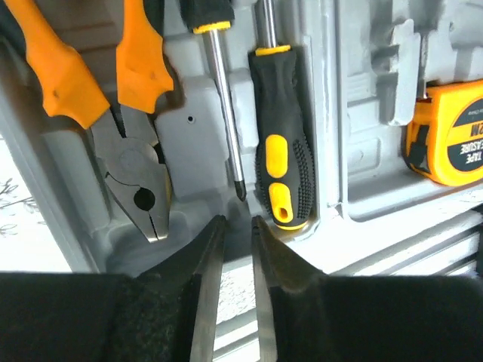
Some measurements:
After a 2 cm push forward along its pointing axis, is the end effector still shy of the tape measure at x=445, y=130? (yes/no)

Yes.

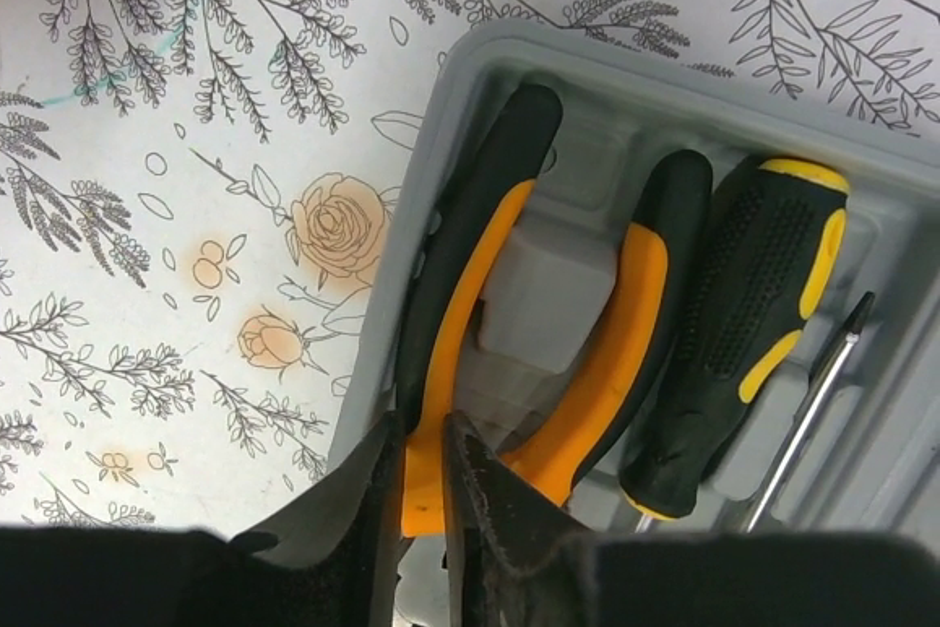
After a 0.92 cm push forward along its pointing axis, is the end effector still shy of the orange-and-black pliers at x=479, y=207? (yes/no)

Yes.

